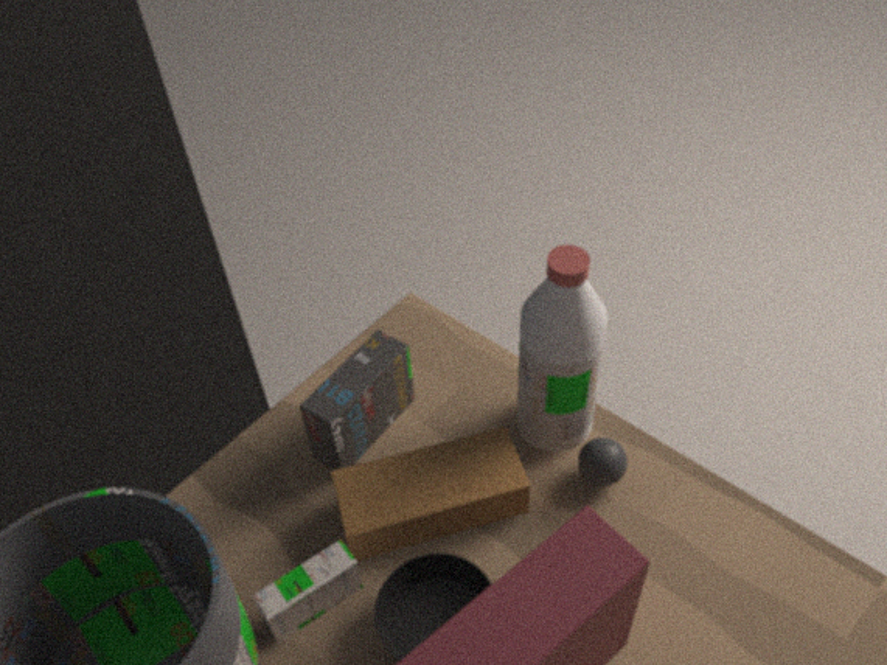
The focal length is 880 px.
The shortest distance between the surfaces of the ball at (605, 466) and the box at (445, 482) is 4.7 cm.
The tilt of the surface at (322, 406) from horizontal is 1 degree.
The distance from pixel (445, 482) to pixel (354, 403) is 9.3 cm.
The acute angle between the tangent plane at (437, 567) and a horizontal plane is 70 degrees.
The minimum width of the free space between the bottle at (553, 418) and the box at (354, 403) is 9.0 cm.
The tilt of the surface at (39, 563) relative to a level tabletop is 89 degrees.
